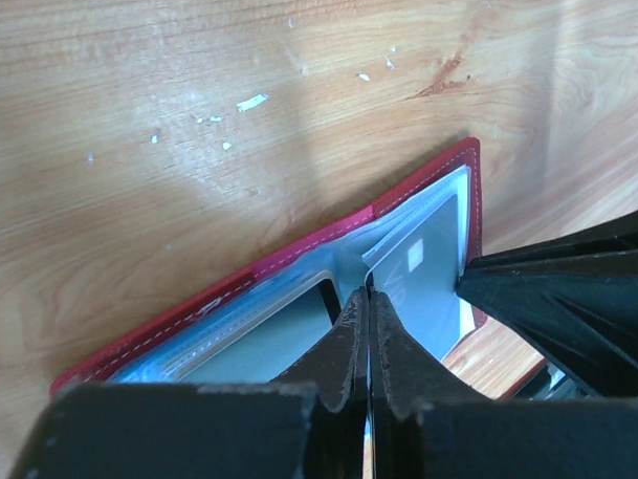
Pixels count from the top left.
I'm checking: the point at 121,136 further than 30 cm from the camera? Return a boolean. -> False
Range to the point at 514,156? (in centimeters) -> 19.8 cm
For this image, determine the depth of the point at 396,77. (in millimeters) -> 147 mm
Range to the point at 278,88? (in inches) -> 5.0 in
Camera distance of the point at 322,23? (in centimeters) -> 12.8 cm
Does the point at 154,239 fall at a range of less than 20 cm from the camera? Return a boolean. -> True
